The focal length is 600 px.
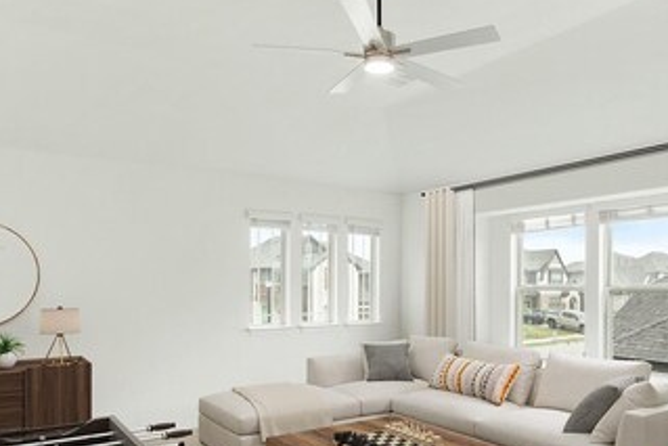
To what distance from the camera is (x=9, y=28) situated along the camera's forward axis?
4106 mm

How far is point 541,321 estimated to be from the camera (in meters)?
5.70

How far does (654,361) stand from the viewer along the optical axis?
4.62 m

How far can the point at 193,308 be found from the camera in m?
5.83

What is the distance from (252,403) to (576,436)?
7.69ft

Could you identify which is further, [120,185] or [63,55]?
[120,185]

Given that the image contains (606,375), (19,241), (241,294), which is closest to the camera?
(606,375)

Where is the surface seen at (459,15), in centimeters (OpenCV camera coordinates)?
(75, -119, 361)

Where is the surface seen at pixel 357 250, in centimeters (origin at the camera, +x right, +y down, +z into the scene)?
(29, 33, 690)

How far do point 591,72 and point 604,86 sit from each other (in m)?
0.17

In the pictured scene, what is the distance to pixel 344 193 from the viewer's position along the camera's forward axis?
22.2 feet

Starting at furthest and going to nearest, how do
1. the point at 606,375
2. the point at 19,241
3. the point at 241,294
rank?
1. the point at 241,294
2. the point at 19,241
3. the point at 606,375

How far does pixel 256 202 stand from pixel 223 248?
1.90ft

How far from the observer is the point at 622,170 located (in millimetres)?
4660

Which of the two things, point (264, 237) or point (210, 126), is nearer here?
point (210, 126)

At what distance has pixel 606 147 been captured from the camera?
15.5 feet

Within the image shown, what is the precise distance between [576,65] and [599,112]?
51 centimetres

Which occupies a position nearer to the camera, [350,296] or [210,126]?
[210,126]

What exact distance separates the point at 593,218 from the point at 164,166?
153 inches

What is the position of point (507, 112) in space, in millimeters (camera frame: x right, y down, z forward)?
(1433, -888, 4906)

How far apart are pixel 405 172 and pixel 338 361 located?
2.19m

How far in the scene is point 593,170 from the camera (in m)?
4.91

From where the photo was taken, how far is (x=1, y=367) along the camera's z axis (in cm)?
456
